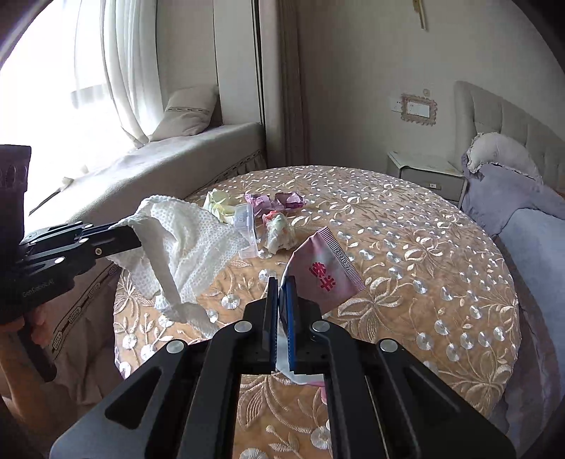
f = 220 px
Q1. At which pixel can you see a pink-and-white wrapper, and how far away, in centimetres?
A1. (327,272), 12.4 centimetres

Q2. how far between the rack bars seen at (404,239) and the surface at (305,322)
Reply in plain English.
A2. I can't tell, because I don't see any rack bars.

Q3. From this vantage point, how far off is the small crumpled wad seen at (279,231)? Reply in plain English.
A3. About 32.0 centimetres.

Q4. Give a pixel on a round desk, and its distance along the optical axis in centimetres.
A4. (406,247), 32.4 centimetres

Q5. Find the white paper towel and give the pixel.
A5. (184,240)

